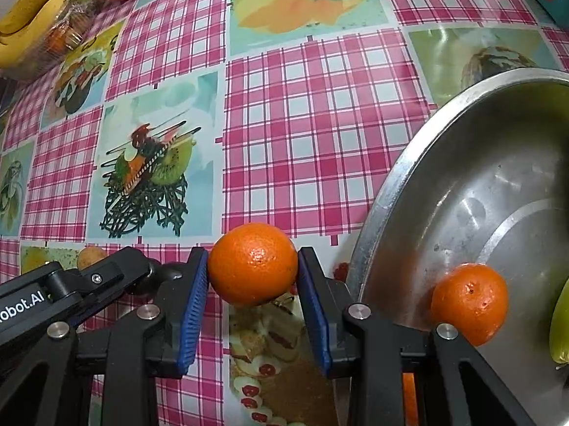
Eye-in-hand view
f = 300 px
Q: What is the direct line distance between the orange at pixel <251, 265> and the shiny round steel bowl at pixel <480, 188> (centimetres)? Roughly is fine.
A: 12 cm
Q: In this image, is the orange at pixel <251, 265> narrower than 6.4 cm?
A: yes
